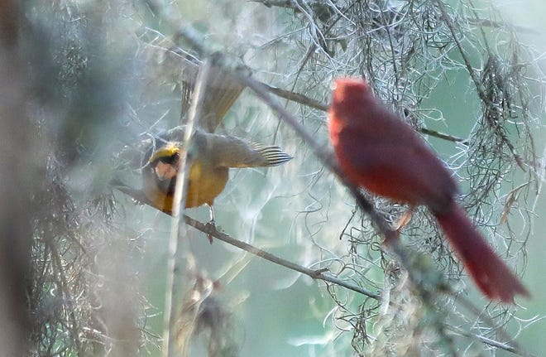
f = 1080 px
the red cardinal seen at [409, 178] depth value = 77.4 cm
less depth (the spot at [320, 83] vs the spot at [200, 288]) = the spot at [200, 288]
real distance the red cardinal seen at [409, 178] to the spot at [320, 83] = 24.5 cm
